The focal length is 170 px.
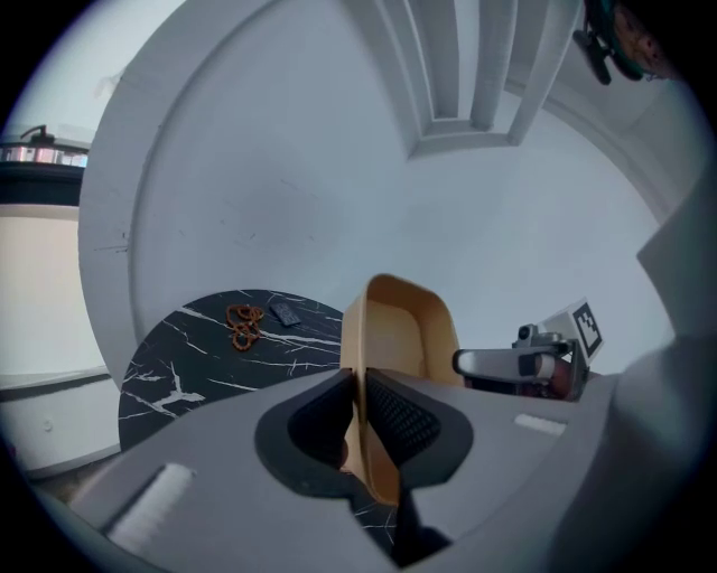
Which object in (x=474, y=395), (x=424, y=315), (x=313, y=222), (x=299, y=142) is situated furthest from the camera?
(x=313, y=222)

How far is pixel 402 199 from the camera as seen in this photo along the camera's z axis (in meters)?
0.840

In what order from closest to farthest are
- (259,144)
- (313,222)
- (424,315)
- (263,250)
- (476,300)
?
(424,315) < (259,144) < (263,250) < (313,222) < (476,300)

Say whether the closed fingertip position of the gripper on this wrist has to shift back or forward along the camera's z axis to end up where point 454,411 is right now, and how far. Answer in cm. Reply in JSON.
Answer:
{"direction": "back", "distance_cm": 5.8}

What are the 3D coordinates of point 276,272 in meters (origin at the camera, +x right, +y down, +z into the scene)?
(-0.299, -0.048, 0.595)

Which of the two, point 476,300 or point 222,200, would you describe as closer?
point 222,200

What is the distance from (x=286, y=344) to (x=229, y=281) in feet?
0.875

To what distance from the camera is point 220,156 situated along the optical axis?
244mm

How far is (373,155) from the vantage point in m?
0.601

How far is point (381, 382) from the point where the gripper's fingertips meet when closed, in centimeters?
2.3

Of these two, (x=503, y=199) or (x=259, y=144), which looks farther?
(x=503, y=199)

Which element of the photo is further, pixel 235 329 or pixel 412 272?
pixel 412 272

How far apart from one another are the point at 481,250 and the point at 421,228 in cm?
31.1

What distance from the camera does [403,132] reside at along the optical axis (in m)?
0.630

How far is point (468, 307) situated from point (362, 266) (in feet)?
1.962

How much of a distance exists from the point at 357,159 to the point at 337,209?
213 mm

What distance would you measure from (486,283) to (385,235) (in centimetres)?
56.8

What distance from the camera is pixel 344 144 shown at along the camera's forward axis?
1.542 feet

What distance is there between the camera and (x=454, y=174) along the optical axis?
71.4 cm

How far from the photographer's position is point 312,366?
402mm

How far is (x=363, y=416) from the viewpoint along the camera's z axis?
0.095 m

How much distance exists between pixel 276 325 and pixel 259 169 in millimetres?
423

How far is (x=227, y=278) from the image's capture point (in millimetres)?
442

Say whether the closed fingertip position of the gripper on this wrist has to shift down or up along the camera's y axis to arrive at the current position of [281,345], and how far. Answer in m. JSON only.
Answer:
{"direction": "down", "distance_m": 0.105}

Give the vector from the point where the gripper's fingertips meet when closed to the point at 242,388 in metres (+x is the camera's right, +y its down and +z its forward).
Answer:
(-0.223, 0.144, 0.145)

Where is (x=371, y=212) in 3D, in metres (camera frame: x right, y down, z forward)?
(0.080, -0.390, 0.855)

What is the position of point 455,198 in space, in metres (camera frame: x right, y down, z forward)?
(0.498, -0.437, 0.726)
